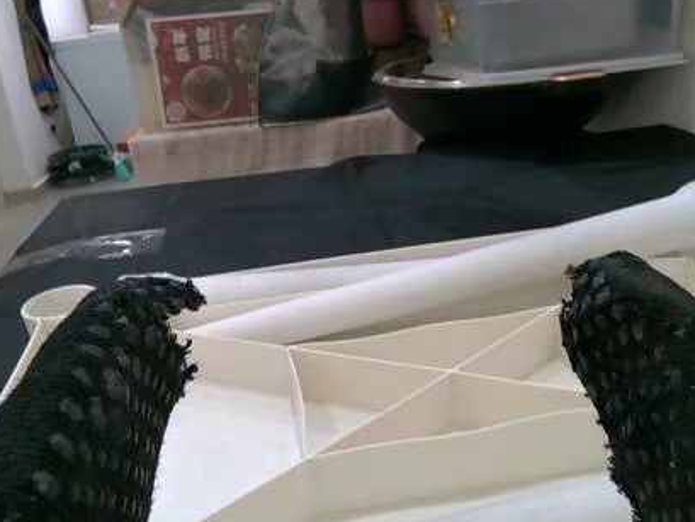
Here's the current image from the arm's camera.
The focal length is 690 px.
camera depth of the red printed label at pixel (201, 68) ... 1.189m
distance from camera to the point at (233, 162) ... 1.222m
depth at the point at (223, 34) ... 1.164m
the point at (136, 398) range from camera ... 0.082m
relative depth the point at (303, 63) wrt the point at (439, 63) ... 0.174m
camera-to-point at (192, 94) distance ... 1.209m
